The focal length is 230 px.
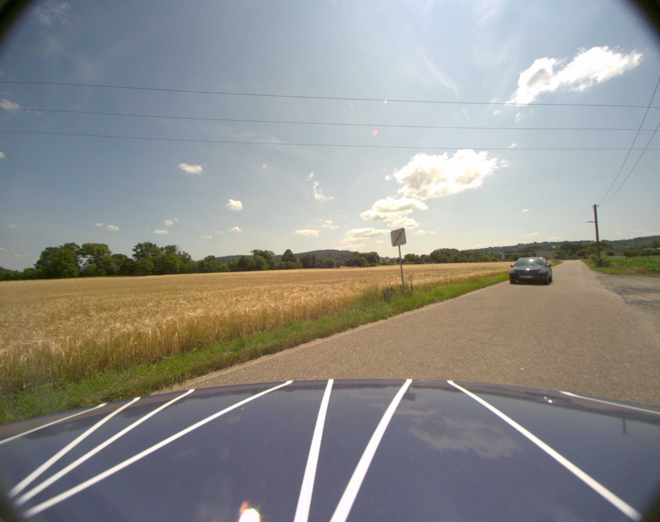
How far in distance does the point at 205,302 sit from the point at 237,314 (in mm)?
2493

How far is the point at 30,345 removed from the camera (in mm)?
4009

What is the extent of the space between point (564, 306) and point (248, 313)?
10.2m

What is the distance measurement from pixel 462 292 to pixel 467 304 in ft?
6.19

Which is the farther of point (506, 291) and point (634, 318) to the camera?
point (506, 291)

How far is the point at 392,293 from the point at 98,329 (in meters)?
8.07

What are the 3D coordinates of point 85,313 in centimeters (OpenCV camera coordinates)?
(-656, 132, 618)

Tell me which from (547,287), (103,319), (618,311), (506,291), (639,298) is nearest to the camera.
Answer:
(103,319)

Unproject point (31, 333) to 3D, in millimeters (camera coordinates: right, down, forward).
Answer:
(-6199, 1433, 4798)

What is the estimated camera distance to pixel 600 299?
9142mm

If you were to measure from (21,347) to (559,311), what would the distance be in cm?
1277

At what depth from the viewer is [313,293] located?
9.21m

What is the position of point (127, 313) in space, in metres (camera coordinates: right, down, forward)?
(-5.46, 1.34, 6.20)

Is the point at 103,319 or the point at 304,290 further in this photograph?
the point at 304,290

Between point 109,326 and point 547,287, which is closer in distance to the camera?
point 109,326

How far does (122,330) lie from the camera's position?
186 inches

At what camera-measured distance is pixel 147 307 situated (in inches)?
273

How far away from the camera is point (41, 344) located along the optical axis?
3915 millimetres

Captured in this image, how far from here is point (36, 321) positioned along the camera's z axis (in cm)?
547

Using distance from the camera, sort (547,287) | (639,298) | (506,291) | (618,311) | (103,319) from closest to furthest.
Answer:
(103,319), (618,311), (639,298), (506,291), (547,287)

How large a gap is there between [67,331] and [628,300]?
1721cm

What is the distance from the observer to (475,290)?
11646 millimetres

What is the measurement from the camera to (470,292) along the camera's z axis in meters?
11.0
